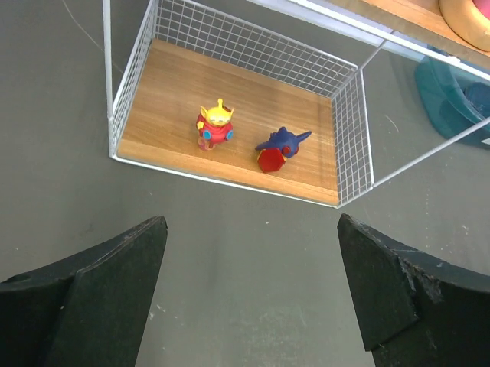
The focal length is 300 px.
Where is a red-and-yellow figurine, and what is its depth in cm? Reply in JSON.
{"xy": [215, 128], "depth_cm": 32.5}
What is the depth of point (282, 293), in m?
0.348
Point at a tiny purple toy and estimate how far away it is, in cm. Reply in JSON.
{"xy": [281, 147], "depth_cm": 34.9}
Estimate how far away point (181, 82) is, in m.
0.402
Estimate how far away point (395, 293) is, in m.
0.088
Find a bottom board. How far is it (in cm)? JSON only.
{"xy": [182, 80], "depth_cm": 40.3}
